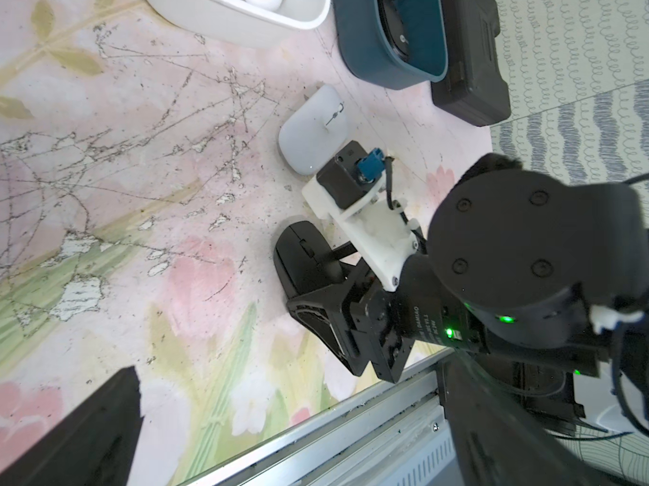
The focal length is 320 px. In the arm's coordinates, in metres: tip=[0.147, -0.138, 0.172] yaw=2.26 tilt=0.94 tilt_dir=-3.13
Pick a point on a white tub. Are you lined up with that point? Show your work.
White tub: pixel (195, 5)
Going straight down, the gripper lands at: (139, 326)
Error right in the image ≈ 0.005 m
Error up in the image ≈ 0.206 m
Image right, in the arm's axes = (cos(yaw), sin(yaw)) = (cos(2.26), sin(2.26)) = (-0.636, 0.772)
Image up, in the arm's axes = (-sin(yaw), cos(yaw)) = (-0.772, -0.636)
Move = error right × image right + error up × image up = 0.005 × (-0.636, 0.772) + 0.206 × (-0.772, -0.636) = (-0.162, -0.127) m
Target = tip + move = (0.147, -0.138) + (-0.162, -0.127) = (-0.015, -0.265) m
Distance to move = √((-0.162)² + (-0.127)²) = 0.206 m
Lined up (within 0.02 m)? 0.206 ≥ 0.02, so no
